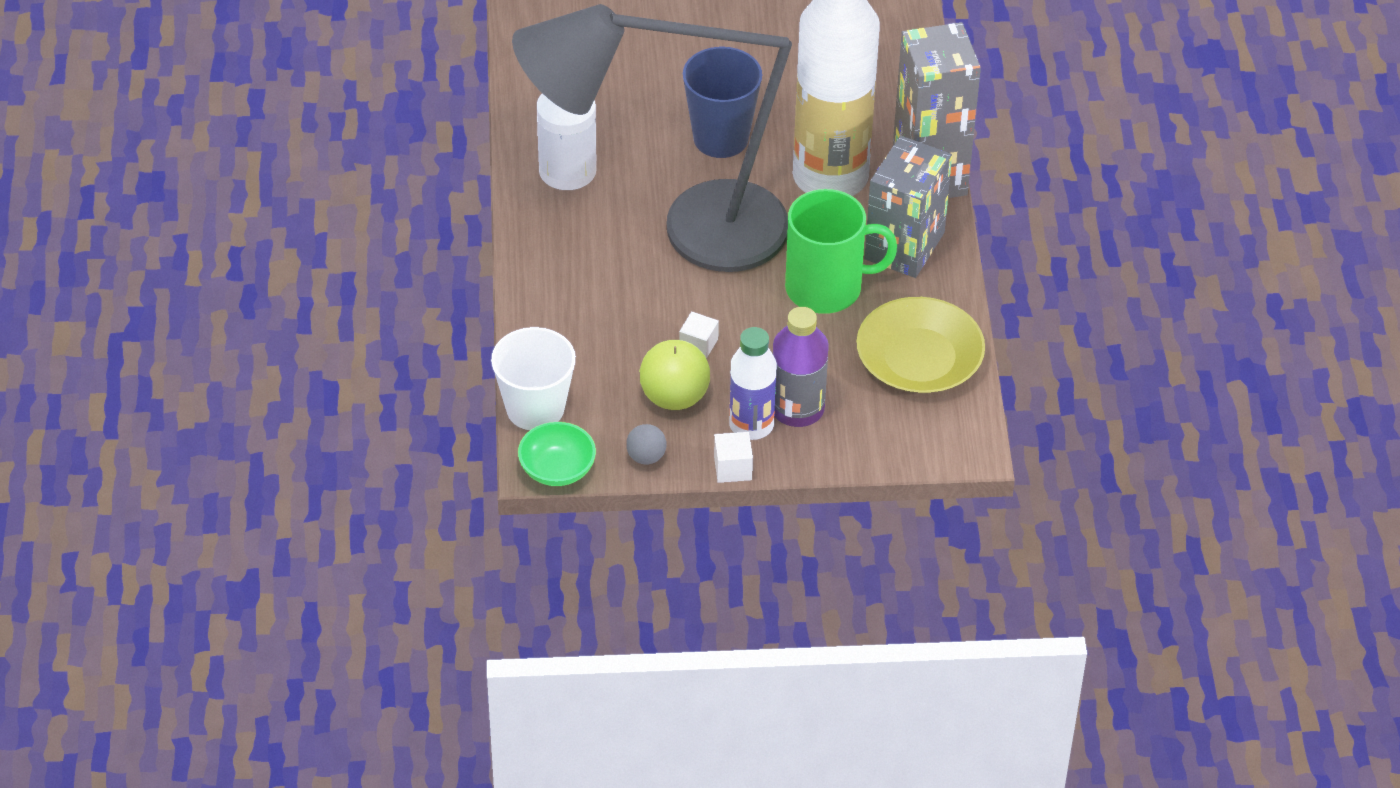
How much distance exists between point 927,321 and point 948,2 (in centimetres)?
181.4

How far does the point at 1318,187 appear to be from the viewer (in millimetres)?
5138

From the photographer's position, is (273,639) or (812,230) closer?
(812,230)

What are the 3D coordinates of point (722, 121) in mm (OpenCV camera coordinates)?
(26, -310, 3799)

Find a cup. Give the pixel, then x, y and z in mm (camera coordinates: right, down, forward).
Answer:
(534, 375), at (-179, -20, 3608)

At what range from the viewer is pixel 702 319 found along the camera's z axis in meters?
3.647

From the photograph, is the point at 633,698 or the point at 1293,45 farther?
the point at 1293,45

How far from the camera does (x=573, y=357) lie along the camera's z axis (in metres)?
3.543

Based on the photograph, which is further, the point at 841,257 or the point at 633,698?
the point at 841,257

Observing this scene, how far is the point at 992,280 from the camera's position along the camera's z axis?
5.002 meters

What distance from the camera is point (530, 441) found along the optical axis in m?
3.549

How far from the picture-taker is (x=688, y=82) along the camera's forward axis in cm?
382.0

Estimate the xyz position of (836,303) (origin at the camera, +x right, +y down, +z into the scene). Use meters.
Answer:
(0.151, -0.100, 3.690)

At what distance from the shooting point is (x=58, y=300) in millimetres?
4953

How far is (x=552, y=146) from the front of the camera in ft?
12.372

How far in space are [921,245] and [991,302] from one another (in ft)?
4.205

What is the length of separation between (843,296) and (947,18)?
5.840 feet

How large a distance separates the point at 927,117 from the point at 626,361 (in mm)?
434
